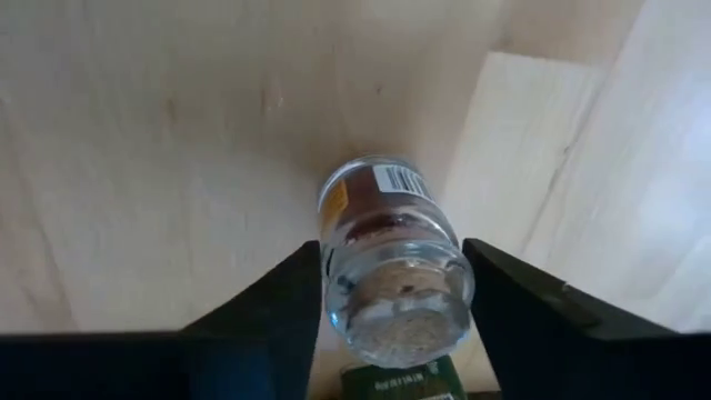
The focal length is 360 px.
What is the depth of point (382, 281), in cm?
7.8
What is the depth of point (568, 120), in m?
0.13
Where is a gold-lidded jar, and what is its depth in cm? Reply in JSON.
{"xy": [398, 277], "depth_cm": 7.8}
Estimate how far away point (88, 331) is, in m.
0.14
